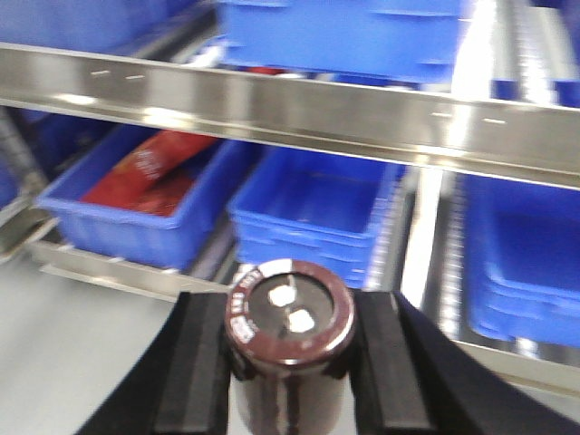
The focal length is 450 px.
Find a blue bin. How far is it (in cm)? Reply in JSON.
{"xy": [309, 206], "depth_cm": 131.6}
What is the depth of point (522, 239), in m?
1.154
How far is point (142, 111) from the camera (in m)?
0.731
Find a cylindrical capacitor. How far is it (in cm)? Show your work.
Location: (291, 308)
Endpoints: (232, 347), (347, 347)
Apparent span = 347 − 232 = 115 px
Physical span ≈ 2.6 cm
Distance = focal length × physical span / apparent span = 450 × 2.6 / 115 = 10.2 cm
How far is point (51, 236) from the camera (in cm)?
123.1
